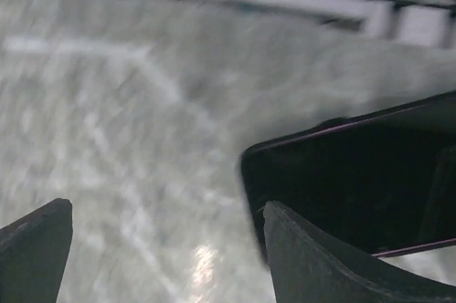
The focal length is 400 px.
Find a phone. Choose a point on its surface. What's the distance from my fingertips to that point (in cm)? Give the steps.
Where the fingertips would meet: at (166, 209), depth ≈ 14.9 cm
Phone: at (429, 174), depth ≈ 20.2 cm
Forward = object depth - fingertip depth = 20.2 - 14.9 = 5.3 cm
Right of the fingertips ≈ 13.2 cm
Down from the fingertips ≈ -1.1 cm
Straight-line distance = √(forward² + right² + down²) = √(5.3² + 13.2² + (-1.1)²) = 14.3 cm
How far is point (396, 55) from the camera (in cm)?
21.0
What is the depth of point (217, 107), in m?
0.234
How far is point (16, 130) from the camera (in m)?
0.268
